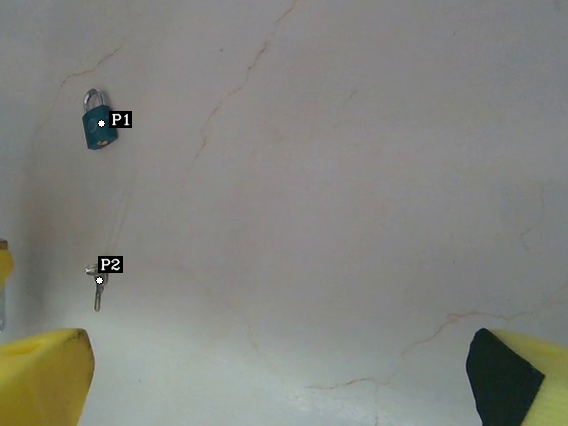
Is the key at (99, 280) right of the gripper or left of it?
Left.
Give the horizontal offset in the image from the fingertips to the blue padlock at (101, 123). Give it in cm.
13cm left.
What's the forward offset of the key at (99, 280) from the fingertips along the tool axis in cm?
About 17cm.
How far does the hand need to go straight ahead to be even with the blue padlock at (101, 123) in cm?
About 21cm.
